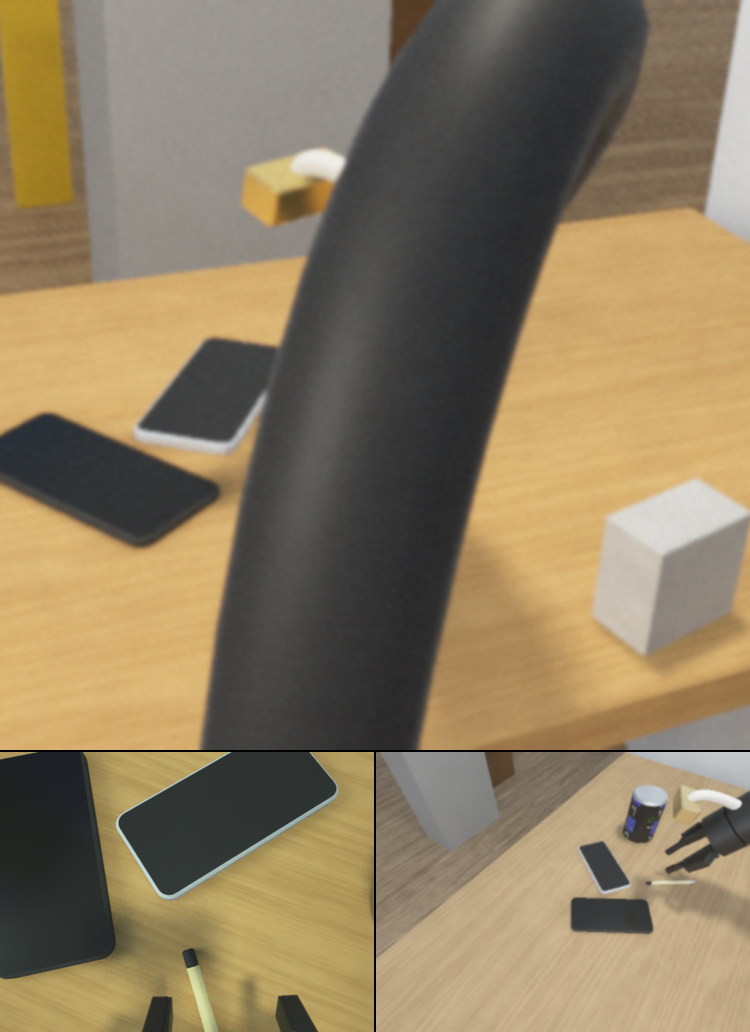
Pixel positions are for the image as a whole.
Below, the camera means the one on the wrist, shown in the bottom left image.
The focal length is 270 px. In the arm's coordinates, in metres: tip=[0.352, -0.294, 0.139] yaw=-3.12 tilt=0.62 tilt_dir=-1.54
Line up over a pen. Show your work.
Pen: at (203, 1003)
Going straight down, the gripper lands at: (216, 989)
Error right in the image ≈ -0.007 m
Error up in the image ≈ -0.007 m
Image right, in the arm's axes = (cos(yaw), sin(yaw)) = (cos(-3.12), sin(-3.12)) = (-1.000, -0.022)
Image up, in the arm's axes = (-sin(yaw), cos(yaw)) = (0.022, -1.000)
Move = error right × image right + error up × image up = -0.007 × (-1.000, -0.022) + (-0.007) × (0.022, -1.000) = (0.007, 0.007) m
Goal = tip + move = (0.352, -0.294) + (0.007, 0.007) = (0.359, -0.287) m
Distance to move = √(0.007² + 0.007²) = 0.010 m
Lined up before the move (within 0.02 m)? 0.010 < 0.02, so yes
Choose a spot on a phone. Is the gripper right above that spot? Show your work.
Phone: at (222, 816)
Going straight down, the gripper lands at: (216, 989)
Error right in the image ≈ 0.005 m
Error up in the image ≈ 0.110 m
Image right, in the arm's axes = (cos(yaw), sin(yaw)) = (cos(-3.12), sin(-3.12)) = (-1.000, -0.022)
Image up, in the arm's axes = (-sin(yaw), cos(yaw)) = (0.022, -1.000)
Move = error right × image right + error up × image up = 0.005 × (-1.000, -0.022) + 0.110 × (0.022, -1.000) = (-0.003, -0.110) m
Goal = tip + move = (0.352, -0.294) + (-0.003, -0.110) = (0.349, -0.404) m
Distance to move = √((-0.003)² + (-0.110)²) = 0.110 m
Lined up (within 0.02 m)? 0.110 ≥ 0.02, so no
